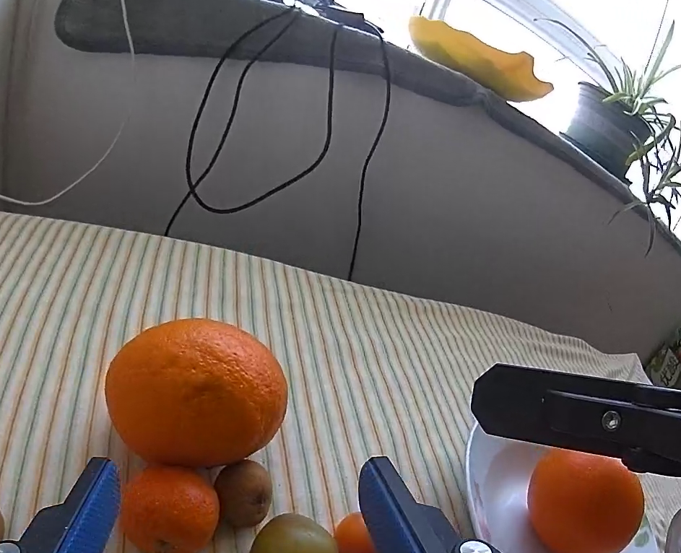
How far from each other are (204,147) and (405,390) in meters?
0.280

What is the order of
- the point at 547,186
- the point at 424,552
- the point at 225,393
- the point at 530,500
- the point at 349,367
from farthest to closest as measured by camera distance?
the point at 547,186 > the point at 349,367 > the point at 530,500 > the point at 225,393 > the point at 424,552

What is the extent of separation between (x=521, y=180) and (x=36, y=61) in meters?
0.538

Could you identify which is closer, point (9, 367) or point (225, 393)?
point (225, 393)

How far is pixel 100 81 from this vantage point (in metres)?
0.344

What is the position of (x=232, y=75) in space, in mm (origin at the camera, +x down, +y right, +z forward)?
(-188, -89, 372)

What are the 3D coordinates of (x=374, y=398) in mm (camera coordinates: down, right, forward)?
(71, 21, 255)

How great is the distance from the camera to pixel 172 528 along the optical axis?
0.124 meters

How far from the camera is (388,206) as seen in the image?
1.598 ft

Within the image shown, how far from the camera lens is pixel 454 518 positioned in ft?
0.666

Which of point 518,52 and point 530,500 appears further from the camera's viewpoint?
point 518,52

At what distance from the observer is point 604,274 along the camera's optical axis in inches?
24.64

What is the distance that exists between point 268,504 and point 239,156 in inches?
12.94

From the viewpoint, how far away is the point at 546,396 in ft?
0.335

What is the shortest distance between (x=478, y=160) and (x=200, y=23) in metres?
0.320

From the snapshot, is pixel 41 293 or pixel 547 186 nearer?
pixel 41 293

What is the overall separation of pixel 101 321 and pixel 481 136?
423mm

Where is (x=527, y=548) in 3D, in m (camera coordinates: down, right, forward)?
(0.141, 0.113, 0.198)

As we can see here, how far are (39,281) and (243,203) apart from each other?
0.236m

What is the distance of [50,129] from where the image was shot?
351 millimetres

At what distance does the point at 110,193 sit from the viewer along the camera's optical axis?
1.275 ft

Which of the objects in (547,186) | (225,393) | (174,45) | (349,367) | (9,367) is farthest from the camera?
(547,186)

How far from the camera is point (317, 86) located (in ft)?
1.292
